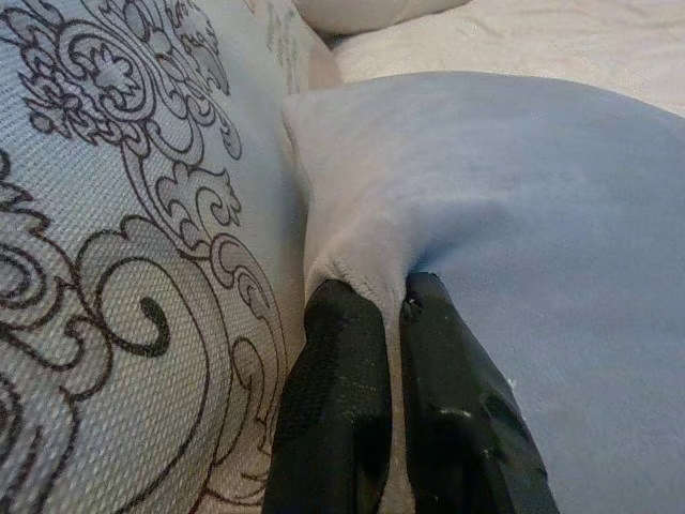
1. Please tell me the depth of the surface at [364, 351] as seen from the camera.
6.9 cm
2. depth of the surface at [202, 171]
14.4 cm
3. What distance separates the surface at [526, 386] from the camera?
9.1 cm
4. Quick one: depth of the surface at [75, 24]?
11.8 cm
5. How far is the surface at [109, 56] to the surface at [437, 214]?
10.2 cm
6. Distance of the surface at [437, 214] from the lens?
10.2 cm
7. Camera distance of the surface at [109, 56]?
12.5 cm
